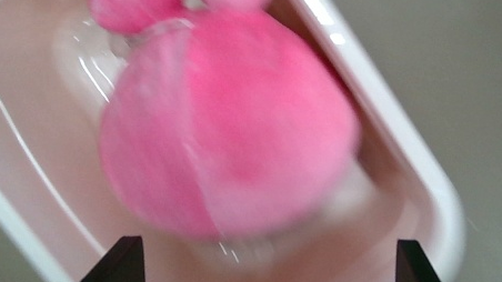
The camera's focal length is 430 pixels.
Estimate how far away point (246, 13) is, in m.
0.262
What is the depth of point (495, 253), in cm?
40.4
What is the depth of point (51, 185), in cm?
31.0
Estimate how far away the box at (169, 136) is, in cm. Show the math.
True span ≈ 24.1 cm
Edge pixels: (14, 242), (342, 18)
Span in pixels = √((342 − 14)² + (242 − 18)²) = 397 px
Depth = focal length × true span / span in pixels = 430 × 24.1 / 397 = 26.1 cm
